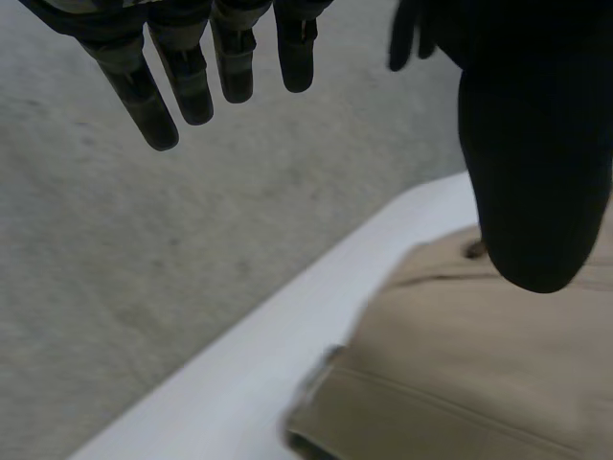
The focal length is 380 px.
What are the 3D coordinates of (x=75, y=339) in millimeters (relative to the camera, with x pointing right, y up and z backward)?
(-311, -143, -500)

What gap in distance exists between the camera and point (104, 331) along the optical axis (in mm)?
519

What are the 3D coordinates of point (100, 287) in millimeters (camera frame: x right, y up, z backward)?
(-290, -75, -523)

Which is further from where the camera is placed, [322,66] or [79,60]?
[322,66]

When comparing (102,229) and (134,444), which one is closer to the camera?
(134,444)

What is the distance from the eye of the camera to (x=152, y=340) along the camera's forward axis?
55.1 cm

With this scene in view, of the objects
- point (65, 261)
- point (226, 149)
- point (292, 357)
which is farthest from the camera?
point (226, 149)

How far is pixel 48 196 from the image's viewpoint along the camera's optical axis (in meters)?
0.503

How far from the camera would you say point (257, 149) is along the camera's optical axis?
0.683 meters

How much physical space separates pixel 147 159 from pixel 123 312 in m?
0.233

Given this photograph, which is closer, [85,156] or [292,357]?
[292,357]

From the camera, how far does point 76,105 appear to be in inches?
21.06

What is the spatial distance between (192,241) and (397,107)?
0.591m

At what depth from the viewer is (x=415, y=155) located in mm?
912

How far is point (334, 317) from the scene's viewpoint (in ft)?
1.426

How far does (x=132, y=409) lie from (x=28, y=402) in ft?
0.402

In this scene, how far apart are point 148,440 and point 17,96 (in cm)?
47.1

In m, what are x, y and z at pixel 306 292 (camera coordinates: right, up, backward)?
(-0.002, -0.091, -0.578)

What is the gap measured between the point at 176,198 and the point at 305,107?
1.060 ft

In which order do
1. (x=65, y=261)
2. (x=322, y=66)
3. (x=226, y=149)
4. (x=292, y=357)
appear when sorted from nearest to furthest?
(x=292, y=357) → (x=65, y=261) → (x=226, y=149) → (x=322, y=66)

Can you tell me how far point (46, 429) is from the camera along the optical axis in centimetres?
47.2

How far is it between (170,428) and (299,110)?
584 mm

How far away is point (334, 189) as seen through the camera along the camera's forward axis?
0.768 m
